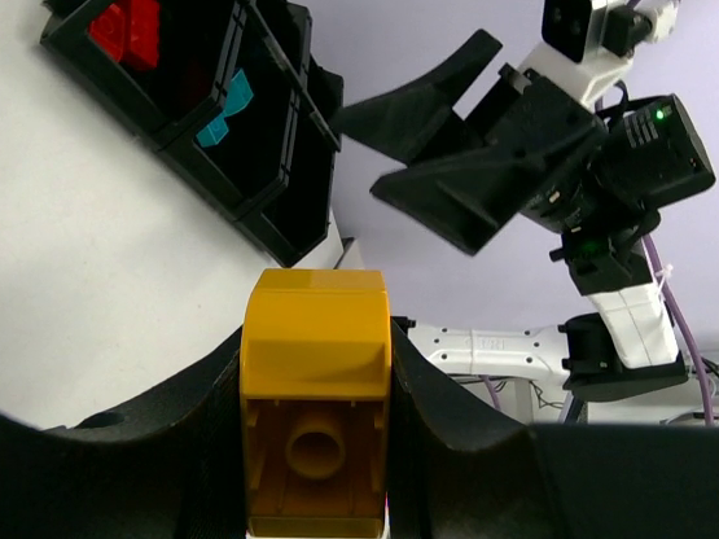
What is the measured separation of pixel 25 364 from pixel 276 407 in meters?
0.30

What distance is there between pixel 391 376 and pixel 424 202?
0.622 feet

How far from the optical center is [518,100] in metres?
0.31

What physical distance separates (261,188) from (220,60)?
132 mm

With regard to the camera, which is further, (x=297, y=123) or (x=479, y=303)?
(x=479, y=303)

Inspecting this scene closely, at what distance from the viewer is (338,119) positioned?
318 millimetres

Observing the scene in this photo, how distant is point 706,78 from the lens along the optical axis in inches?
26.52

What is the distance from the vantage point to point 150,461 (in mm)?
59

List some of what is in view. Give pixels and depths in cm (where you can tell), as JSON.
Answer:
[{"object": "cyan brick", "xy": [229, 106]}, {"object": "red brick", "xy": [126, 29], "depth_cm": 41.6}, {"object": "black divided tray", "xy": [268, 229], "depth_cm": 57.1}, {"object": "yellow lego brick", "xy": [315, 404], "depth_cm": 11.1}]

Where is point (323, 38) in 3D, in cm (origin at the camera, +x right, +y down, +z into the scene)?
(-5.5, -35.3, 76.5)

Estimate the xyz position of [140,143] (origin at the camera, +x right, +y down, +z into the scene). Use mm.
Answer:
(-197, -114, 448)

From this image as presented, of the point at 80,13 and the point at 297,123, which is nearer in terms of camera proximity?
the point at 80,13

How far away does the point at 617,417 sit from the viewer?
1035 millimetres

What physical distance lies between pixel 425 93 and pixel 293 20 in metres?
0.40

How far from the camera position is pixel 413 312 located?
992 millimetres

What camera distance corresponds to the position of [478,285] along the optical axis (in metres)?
0.93

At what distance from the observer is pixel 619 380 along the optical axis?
552 mm

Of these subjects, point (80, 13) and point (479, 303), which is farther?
point (479, 303)
